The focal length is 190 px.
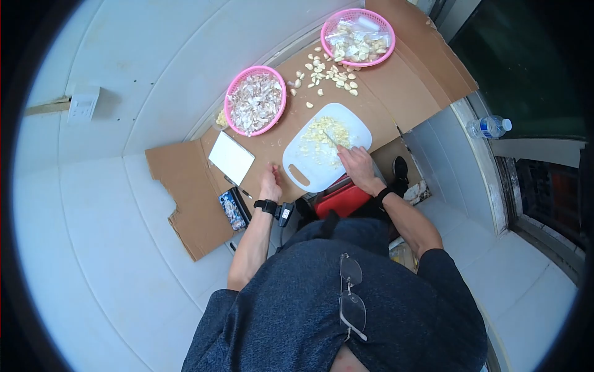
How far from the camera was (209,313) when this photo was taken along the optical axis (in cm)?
25.6

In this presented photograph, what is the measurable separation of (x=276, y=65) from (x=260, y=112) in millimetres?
246

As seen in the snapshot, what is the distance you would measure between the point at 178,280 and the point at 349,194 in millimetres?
849

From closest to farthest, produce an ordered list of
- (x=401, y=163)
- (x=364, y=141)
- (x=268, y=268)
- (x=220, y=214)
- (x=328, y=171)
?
1. (x=268, y=268)
2. (x=364, y=141)
3. (x=328, y=171)
4. (x=220, y=214)
5. (x=401, y=163)

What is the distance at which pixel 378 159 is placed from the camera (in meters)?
1.36

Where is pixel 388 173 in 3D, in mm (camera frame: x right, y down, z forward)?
(651, -142, 1339)

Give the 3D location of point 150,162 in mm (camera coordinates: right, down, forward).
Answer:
(-579, -113, 545)

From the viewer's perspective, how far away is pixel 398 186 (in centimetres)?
125.7

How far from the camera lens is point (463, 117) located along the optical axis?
1.437 ft

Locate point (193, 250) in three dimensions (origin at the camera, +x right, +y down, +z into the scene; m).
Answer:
(-0.387, 0.207, 0.573)

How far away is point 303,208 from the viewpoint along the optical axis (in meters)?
1.46

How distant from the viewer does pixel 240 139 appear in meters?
0.71

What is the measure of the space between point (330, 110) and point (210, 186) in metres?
0.56

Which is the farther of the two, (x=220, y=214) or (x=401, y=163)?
(x=401, y=163)

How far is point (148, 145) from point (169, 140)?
110 mm

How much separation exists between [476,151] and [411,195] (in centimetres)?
90.8

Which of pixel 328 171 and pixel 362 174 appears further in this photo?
pixel 328 171

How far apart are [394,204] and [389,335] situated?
0.37 metres

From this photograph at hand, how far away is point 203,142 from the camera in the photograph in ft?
2.49

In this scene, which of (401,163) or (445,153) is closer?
(445,153)

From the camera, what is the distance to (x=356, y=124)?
588mm

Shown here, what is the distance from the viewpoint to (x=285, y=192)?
2.270 ft

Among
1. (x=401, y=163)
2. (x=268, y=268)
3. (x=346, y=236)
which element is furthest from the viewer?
(x=401, y=163)
